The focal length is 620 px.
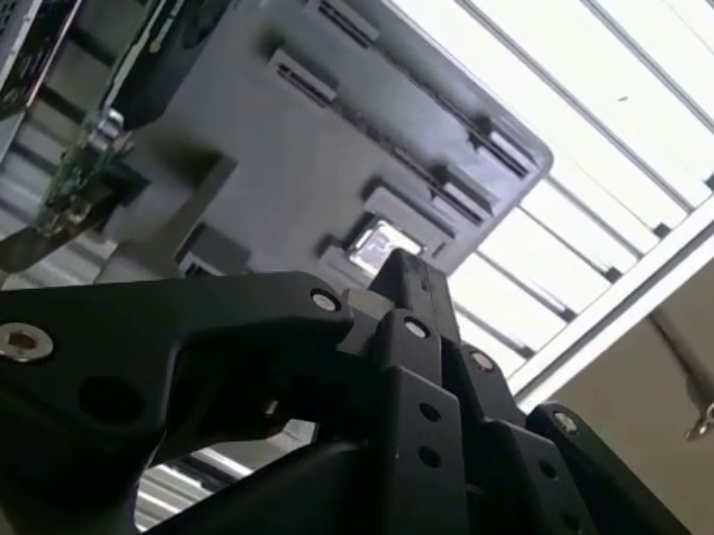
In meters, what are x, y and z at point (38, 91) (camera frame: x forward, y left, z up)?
(0.353, 0.176, 0.097)

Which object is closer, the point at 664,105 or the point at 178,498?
the point at 664,105

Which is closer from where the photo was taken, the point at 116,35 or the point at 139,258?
the point at 139,258

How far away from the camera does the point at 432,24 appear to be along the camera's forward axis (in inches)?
12.78

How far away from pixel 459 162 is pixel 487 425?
0.883ft

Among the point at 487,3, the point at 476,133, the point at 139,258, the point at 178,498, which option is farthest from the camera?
the point at 178,498

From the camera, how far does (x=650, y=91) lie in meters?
0.33

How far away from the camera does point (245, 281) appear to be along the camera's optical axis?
0.11m

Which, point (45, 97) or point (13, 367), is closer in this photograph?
point (13, 367)

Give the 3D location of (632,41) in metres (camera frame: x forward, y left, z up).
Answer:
(0.322, -0.145, 0.119)

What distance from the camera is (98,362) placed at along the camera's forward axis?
0.248 ft

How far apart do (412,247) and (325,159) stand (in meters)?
0.07

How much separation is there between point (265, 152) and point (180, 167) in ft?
0.17

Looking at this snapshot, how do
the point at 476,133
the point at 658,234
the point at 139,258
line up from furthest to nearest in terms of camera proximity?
the point at 658,234
the point at 476,133
the point at 139,258

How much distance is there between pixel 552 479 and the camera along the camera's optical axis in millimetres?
84

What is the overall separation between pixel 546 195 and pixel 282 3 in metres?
0.18

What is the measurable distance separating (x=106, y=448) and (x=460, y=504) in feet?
0.14

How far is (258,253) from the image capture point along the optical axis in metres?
0.39

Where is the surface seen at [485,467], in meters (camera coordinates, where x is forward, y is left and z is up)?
(0.091, -0.020, -0.030)

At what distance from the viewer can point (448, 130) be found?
1.119 ft

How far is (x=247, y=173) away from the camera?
362 millimetres

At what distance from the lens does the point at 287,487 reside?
2.95 inches

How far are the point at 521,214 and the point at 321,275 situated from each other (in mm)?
129
